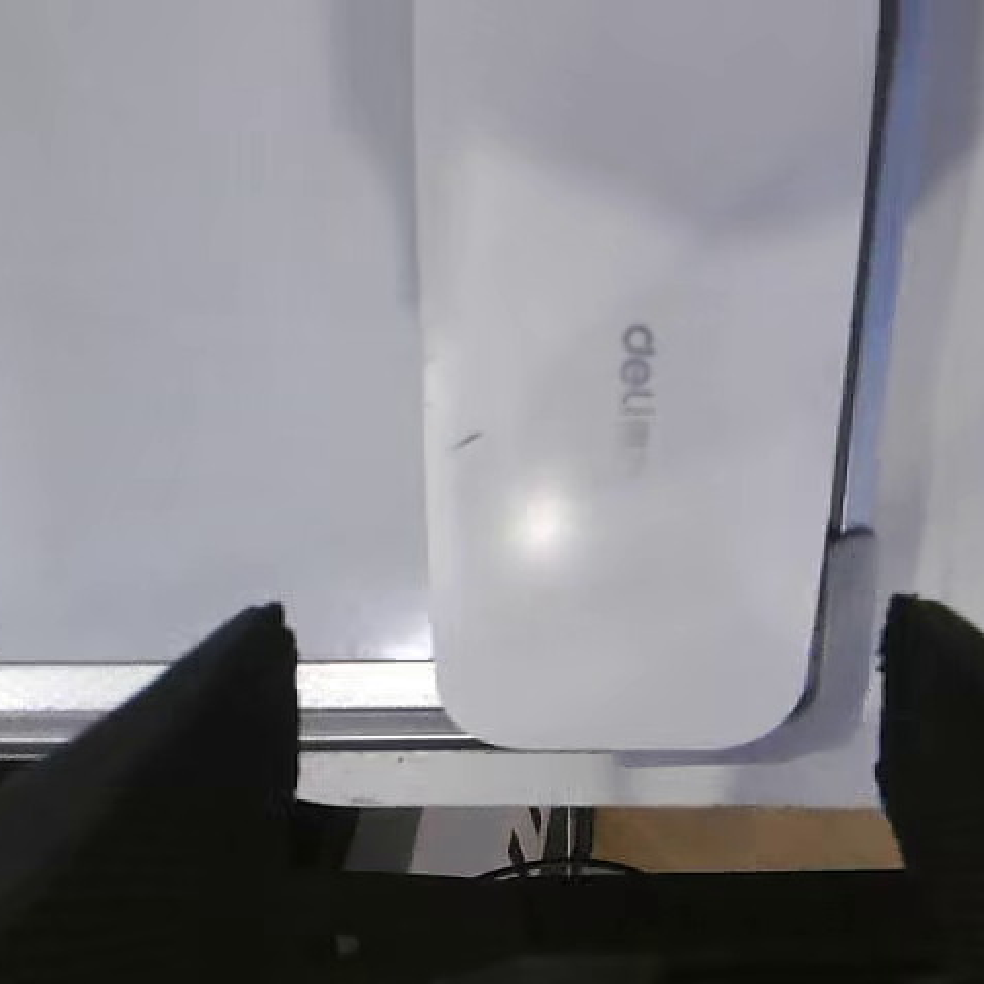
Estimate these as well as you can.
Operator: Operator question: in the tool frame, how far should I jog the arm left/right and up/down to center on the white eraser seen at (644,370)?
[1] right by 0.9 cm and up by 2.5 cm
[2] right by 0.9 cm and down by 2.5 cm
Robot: 1
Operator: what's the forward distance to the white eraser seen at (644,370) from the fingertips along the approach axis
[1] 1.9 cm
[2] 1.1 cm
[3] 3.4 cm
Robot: 3
